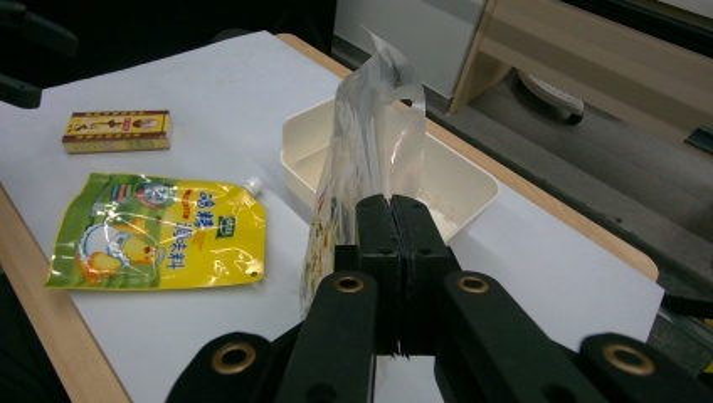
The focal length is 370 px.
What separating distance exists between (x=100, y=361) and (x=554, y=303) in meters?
0.459

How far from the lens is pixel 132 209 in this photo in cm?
39.2

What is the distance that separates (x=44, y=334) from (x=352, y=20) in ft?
5.869

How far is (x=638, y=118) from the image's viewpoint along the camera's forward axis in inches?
48.58

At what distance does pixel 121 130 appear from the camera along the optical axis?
475mm

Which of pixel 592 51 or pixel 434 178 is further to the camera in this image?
pixel 592 51

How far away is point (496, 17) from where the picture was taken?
1.377 meters

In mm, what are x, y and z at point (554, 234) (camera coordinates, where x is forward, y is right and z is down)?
(478, 261, 44)

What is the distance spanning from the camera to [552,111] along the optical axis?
6.017ft

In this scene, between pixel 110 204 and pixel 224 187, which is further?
pixel 224 187

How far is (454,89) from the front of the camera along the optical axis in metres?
1.631

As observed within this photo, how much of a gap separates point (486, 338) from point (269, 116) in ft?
1.833

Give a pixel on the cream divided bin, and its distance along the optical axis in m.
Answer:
[471,188], 0.429 m

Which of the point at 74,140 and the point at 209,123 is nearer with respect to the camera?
the point at 74,140

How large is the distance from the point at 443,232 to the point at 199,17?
5.054 ft

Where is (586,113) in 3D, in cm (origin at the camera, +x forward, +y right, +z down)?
(186.3, 118.4, -45.2)

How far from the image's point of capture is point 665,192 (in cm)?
151.9

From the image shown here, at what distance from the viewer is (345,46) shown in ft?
6.211
